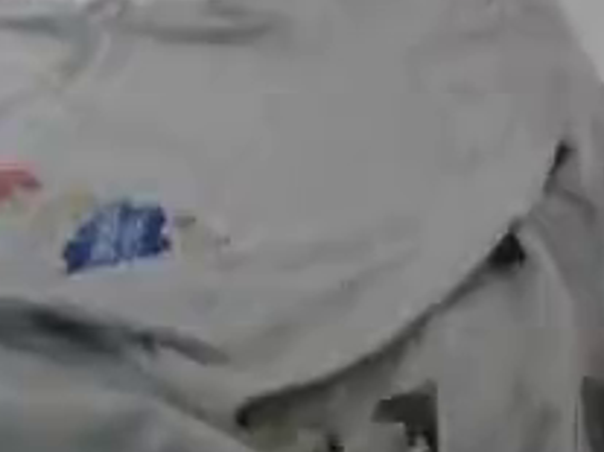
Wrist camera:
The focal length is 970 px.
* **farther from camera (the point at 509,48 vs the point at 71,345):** the point at 509,48
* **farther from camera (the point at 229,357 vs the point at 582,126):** the point at 582,126
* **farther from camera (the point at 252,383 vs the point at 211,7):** the point at 211,7
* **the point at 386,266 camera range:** 33.0 cm
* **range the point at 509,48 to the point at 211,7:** 16.3 cm
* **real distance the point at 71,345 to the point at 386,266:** 10.3 cm
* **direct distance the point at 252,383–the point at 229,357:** 1.5 cm
